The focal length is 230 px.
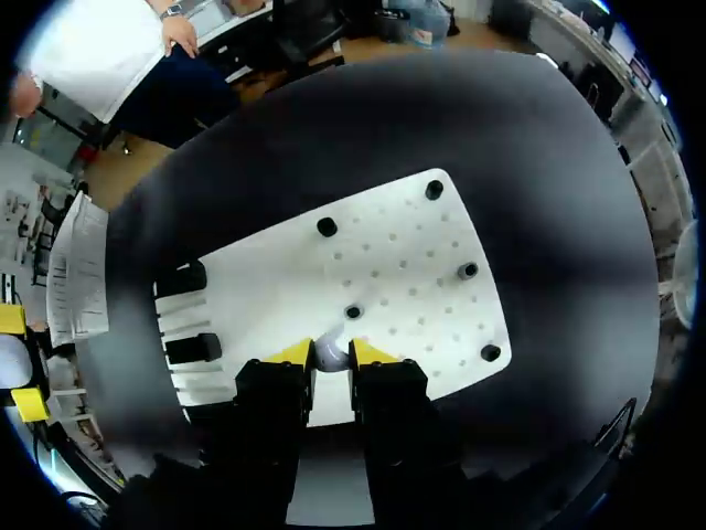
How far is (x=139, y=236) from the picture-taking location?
0.728ft

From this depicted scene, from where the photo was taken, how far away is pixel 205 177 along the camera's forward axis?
8.30 inches

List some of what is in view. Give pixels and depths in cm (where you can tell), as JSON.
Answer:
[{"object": "small white earbud", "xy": [329, 351]}, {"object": "black peg", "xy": [353, 313], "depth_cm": 14.5}]

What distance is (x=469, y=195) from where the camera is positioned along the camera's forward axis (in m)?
0.158

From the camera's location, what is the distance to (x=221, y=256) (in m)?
0.180

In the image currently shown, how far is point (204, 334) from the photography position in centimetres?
13.7

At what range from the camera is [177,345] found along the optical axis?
14.7cm

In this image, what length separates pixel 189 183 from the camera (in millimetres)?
215

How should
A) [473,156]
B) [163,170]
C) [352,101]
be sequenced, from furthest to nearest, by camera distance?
[163,170] > [352,101] > [473,156]

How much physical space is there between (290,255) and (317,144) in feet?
0.338

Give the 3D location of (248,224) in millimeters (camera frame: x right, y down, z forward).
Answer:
(-78, -28, 188)

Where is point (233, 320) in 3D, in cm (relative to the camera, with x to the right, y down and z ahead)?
(-8.5, 5.0, 16.8)

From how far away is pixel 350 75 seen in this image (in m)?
0.203

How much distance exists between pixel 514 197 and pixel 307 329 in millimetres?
196

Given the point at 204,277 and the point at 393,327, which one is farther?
the point at 204,277

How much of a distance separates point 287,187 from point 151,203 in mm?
208

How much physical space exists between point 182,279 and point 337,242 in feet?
0.423

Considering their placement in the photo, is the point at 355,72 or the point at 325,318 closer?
the point at 325,318
